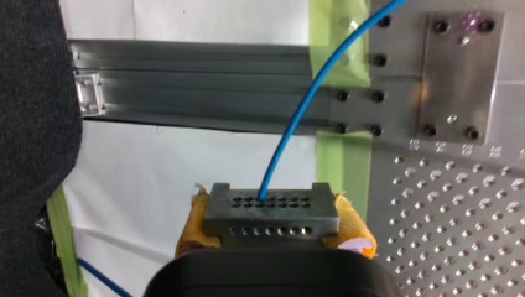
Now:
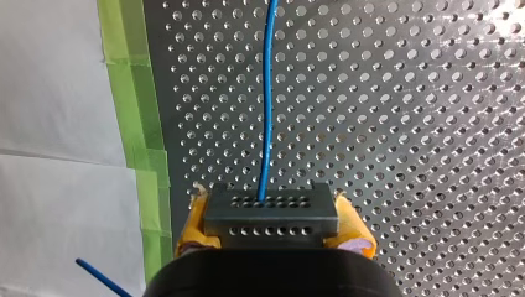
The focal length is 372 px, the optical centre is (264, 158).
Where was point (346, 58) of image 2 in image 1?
out of view
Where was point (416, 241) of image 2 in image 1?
out of view
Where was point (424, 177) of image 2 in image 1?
out of view
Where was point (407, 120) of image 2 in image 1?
out of view
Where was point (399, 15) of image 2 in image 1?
out of view
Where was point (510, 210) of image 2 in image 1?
out of view
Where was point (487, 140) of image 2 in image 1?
out of view
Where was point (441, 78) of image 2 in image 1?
out of view
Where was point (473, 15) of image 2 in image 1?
out of view
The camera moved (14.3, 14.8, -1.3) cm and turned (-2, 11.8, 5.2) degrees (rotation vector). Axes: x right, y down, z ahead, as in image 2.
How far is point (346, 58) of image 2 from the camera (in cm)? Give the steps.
Match in image 1: out of view, so can't triangulate
Depth ≈ 35.0 cm
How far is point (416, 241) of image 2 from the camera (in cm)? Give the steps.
Match in image 1: out of view, so can't triangulate
Depth ≈ 40.3 cm
